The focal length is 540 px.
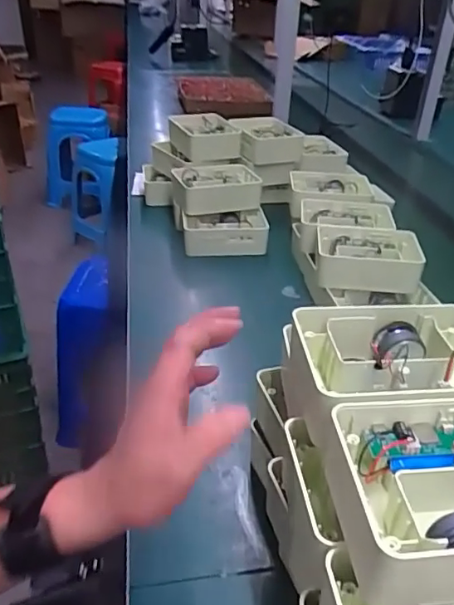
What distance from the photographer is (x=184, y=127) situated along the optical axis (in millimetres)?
1074

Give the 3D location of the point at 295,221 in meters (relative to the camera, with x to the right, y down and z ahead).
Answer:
(0.120, -0.139, 0.934)

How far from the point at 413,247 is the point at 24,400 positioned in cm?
94.0

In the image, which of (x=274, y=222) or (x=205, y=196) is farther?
(x=274, y=222)

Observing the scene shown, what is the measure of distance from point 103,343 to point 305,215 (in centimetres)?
74.2

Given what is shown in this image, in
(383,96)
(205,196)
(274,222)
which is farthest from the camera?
(383,96)

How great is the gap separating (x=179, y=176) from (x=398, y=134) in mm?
1056

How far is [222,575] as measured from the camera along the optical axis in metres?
0.425

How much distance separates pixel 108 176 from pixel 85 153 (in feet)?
0.561

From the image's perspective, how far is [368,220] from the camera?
2.771 ft

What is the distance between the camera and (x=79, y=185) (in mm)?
2788

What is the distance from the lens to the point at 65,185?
2.792 metres

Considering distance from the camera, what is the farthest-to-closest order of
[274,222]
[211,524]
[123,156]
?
1. [123,156]
2. [274,222]
3. [211,524]

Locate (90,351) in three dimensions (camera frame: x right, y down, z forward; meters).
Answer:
(-0.360, 0.131, 1.449)

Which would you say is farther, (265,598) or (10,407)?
(10,407)

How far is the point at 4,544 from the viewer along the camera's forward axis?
32.8 centimetres

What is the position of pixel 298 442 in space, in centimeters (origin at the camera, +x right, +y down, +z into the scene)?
(5.1, 9.9, 37.4)

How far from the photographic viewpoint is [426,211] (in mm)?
1176

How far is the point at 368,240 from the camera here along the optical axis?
30.66 inches

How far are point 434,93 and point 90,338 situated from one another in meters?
1.168

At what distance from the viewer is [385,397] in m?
0.325

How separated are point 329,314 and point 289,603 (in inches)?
8.90

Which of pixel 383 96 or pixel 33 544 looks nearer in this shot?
pixel 33 544
